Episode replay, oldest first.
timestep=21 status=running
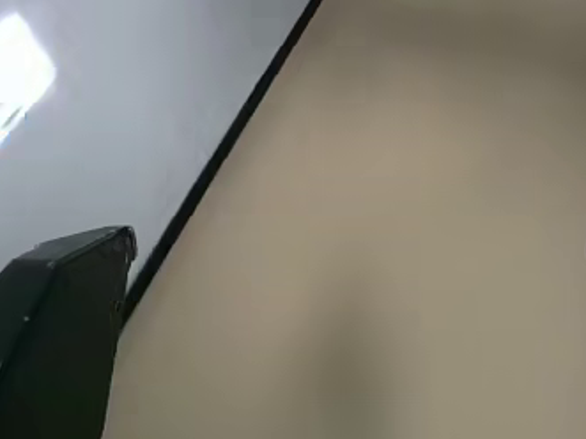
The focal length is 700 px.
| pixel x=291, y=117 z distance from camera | 26cm. |
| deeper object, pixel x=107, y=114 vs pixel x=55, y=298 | Pixel x=107, y=114. |
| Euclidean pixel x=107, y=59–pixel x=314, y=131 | 8cm. |
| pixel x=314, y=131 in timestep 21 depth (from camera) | 25cm. |
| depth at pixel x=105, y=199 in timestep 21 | 20cm. |
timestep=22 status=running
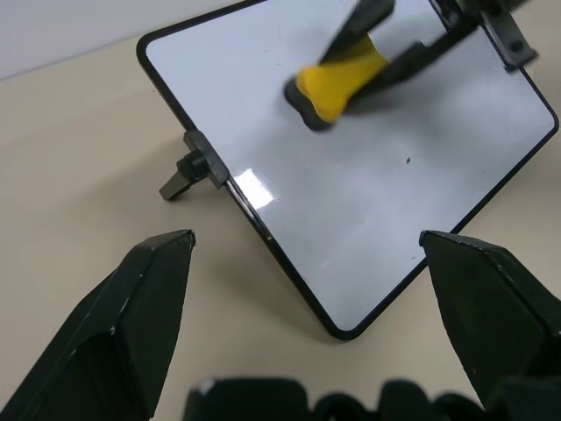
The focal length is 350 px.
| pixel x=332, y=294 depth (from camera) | 19cm. |
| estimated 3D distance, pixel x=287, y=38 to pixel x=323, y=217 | 12cm. |
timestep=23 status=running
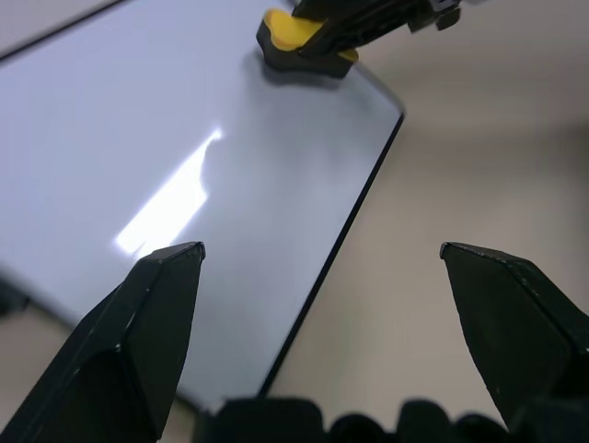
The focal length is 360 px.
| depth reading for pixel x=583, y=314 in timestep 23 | 6cm. |
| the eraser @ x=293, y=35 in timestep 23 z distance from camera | 22cm. |
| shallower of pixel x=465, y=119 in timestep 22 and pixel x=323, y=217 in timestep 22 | Pixel x=323, y=217 in timestep 22. |
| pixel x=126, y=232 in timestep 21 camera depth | 11cm. |
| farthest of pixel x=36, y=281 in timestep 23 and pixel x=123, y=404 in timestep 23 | Pixel x=36, y=281 in timestep 23. |
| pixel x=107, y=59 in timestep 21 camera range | 22cm. |
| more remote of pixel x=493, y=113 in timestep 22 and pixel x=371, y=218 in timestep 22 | Pixel x=493, y=113 in timestep 22. |
